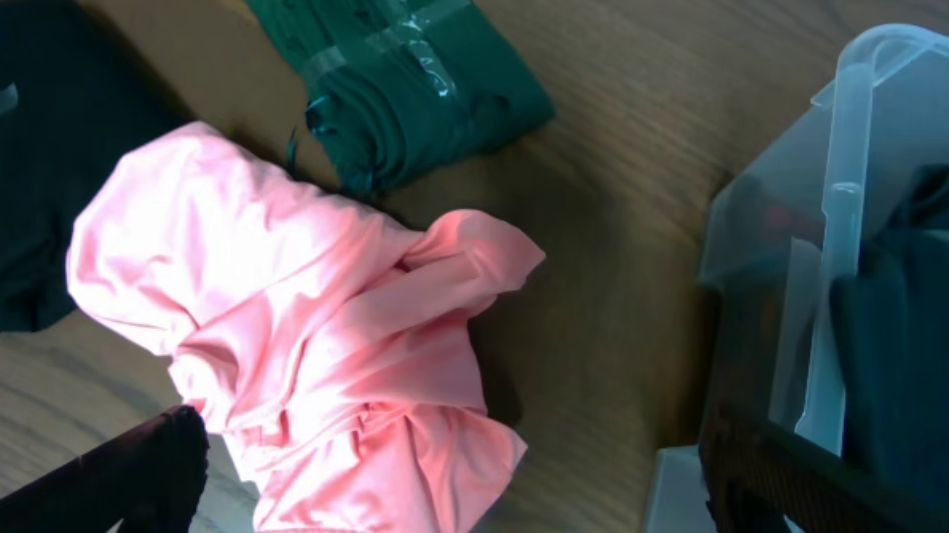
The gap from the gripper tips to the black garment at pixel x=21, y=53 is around 319 mm.
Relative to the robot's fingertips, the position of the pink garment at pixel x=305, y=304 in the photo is higher.
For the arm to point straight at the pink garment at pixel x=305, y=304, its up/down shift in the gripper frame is 62 mm down.
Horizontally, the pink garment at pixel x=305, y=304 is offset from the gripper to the left.
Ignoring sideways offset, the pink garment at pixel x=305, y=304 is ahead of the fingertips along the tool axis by 141 mm.
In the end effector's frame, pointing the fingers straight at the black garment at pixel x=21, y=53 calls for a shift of 225 mm to the left and 44 mm up.
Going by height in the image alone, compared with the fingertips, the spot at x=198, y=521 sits lower.
